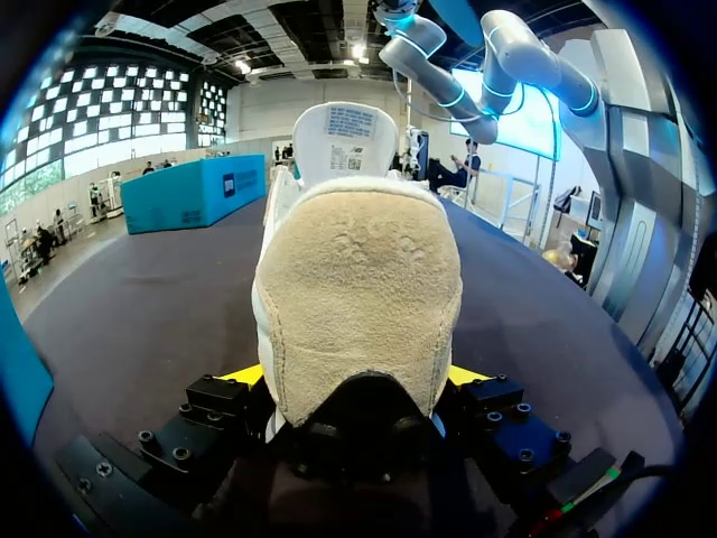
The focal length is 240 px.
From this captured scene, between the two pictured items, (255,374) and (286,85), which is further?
(286,85)

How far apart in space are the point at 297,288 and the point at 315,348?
1.7 cm

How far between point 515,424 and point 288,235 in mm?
90

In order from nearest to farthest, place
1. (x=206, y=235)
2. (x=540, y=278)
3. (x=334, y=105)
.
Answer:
1. (x=334, y=105)
2. (x=540, y=278)
3. (x=206, y=235)

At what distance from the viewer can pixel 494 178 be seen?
303.5 centimetres

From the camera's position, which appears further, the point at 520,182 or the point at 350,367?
the point at 520,182

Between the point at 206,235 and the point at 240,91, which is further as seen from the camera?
the point at 240,91

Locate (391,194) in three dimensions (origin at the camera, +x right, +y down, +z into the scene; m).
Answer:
(0.009, -0.021, 0.060)

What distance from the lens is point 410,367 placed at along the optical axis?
0.214ft

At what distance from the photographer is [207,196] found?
0.39 metres

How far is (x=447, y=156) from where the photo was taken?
400.9 cm

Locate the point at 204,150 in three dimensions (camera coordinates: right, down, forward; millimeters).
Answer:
(-4187, -3399, 4869)

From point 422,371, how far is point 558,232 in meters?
3.24

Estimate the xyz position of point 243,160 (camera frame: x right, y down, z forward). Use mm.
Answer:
(-295, -297, 518)

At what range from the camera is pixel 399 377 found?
64 mm

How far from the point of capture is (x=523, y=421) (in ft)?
0.16

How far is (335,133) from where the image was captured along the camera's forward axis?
135 mm

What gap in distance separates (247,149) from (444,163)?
491.1 centimetres

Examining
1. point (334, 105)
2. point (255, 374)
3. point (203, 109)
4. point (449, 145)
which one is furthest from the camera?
point (203, 109)

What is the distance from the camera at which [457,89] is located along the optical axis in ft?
1.44

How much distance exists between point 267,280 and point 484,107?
0.77 m

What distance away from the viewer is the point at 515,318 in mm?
193

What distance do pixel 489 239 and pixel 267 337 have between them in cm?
45.3
